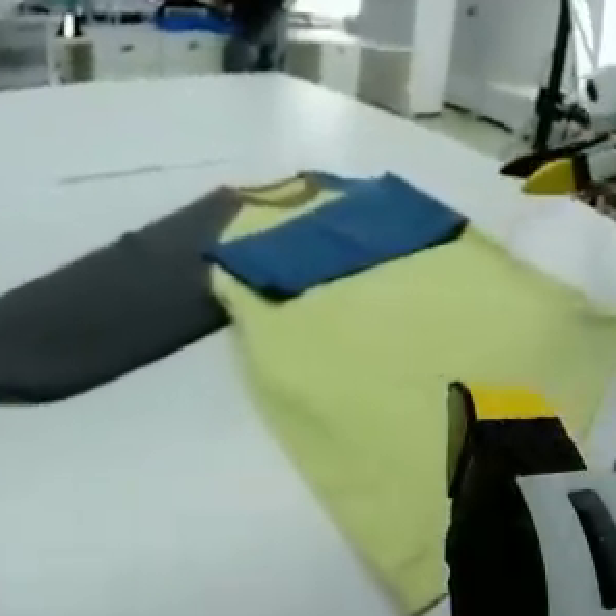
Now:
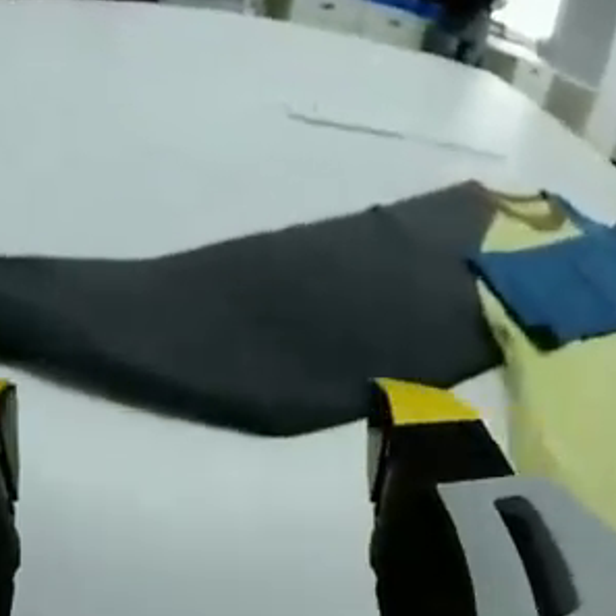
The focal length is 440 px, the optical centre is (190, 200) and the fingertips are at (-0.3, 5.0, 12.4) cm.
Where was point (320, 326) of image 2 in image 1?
[78, 328]
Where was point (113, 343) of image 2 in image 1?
out of view
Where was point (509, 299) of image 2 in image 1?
[241, 272]
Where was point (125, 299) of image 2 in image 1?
out of view
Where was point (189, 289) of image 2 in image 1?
out of view
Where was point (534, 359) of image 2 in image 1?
[262, 312]
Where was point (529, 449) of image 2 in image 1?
[261, 384]
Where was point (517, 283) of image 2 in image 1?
[251, 257]
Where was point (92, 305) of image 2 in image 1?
out of view
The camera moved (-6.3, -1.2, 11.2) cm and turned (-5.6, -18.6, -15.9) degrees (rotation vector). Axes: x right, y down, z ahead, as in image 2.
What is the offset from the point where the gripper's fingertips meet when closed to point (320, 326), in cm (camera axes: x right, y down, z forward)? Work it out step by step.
In image 1: (78, 328)
Lens distortion: too large to triangulate
Depth ≈ 20.5 cm
Right of the camera ≈ 6.4 cm
Down from the camera ≈ 6.2 cm
Offset = (right, down, depth) - fingertips = (6.4, 6.2, 20.5) - (-0.3, 5.0, 12.4) = (6.7, 1.2, 8.1) cm
If I closed now, would that point be between the fingertips? no
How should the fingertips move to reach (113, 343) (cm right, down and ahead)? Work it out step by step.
In image 1: out of view, so can't triangulate
Depth ≈ 17.7 cm
Right of the camera ≈ -3.3 cm
Down from the camera ≈ 6.0 cm
Offset = (right, down, depth) - fingertips = (-3.3, 6.0, 17.7) - (-0.3, 5.0, 12.4) = (-3.0, 1.0, 5.3) cm
If I closed now, would that point be between the fingertips? no
